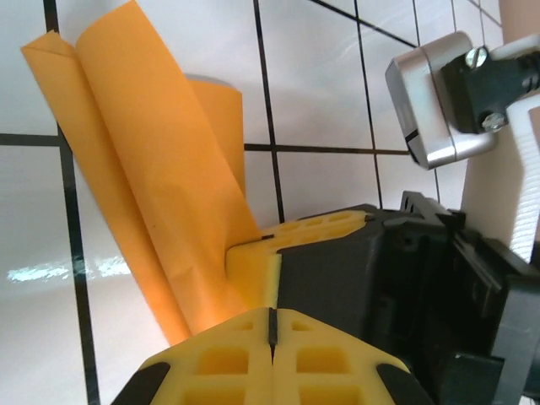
From where this photo was taken, how far away is the silver bracket seen at (434, 110)?
Options: 10.8cm | 23.3cm
=> 10.8cm
Which is closer: the spot at (484, 99), the paper plane seen at (152, 169)?
Options: the paper plane seen at (152, 169) | the spot at (484, 99)
=> the spot at (484, 99)
What depth would a depth sensor at the camera report for the spot at (139, 109)?
Options: 12.4cm | 6.3cm
=> 12.4cm
which is deeper the spot at (200, 60) or the spot at (136, 283)
Options: the spot at (136, 283) | the spot at (200, 60)
=> the spot at (200, 60)
Answer this for the image: the spot at (170, 229) closer to the camera than the spot at (507, 158)?
Options: Yes | No
=> No
